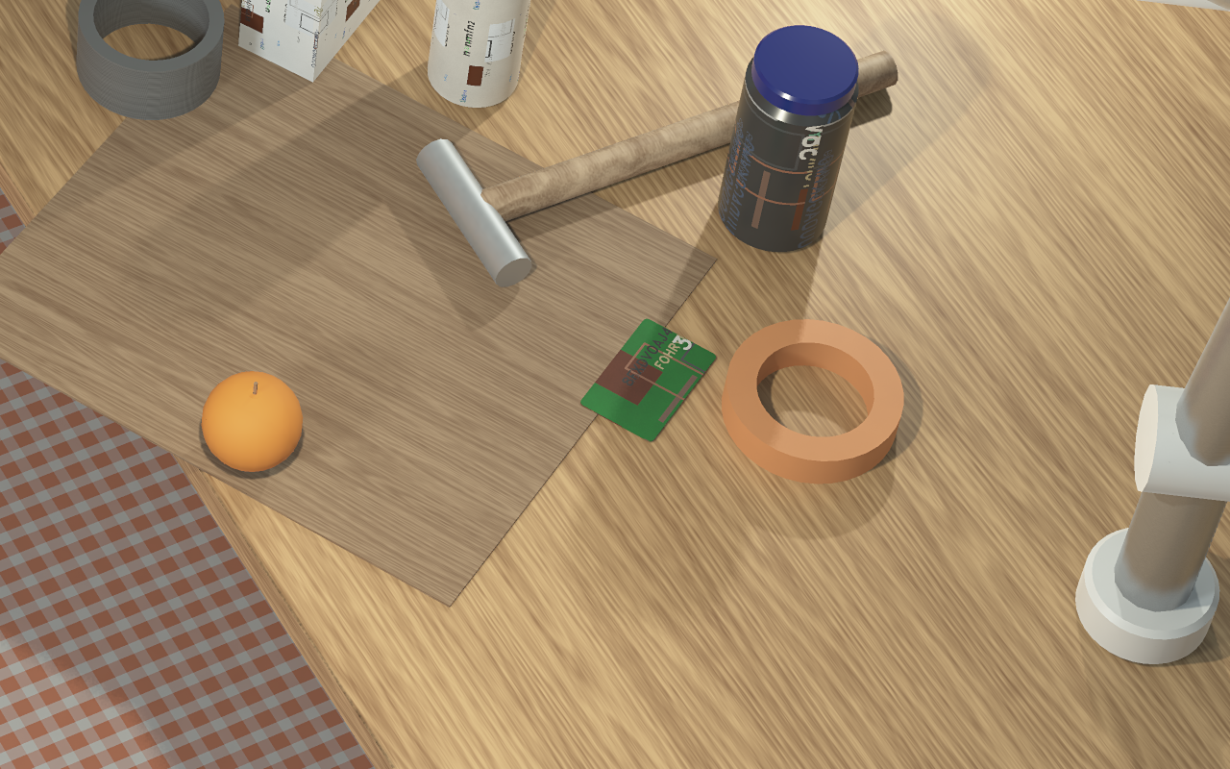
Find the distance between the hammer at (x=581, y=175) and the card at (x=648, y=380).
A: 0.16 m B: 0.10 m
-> A
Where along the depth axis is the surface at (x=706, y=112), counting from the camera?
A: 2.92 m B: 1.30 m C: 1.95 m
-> A
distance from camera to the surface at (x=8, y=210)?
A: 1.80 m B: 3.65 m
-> B
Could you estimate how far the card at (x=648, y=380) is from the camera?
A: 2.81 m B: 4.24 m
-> A
